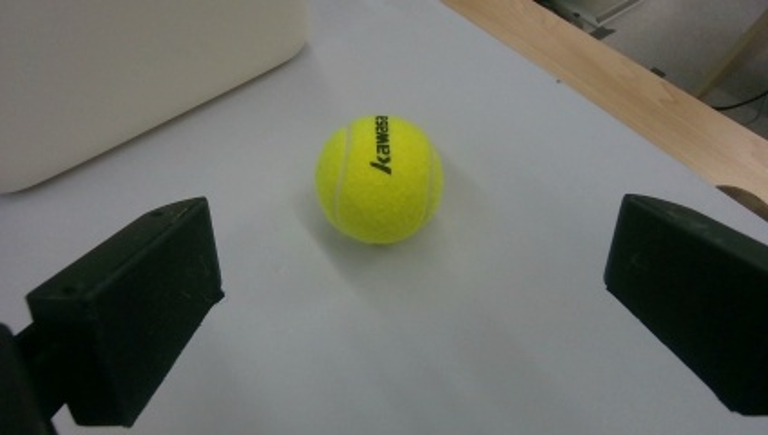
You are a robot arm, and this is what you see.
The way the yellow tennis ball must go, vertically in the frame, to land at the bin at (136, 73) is up.
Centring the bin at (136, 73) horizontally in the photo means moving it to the right.
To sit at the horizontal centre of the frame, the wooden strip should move left.
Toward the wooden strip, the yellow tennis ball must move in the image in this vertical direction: up.
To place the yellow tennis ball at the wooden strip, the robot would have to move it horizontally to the right in the image.
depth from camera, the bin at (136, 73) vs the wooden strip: closer
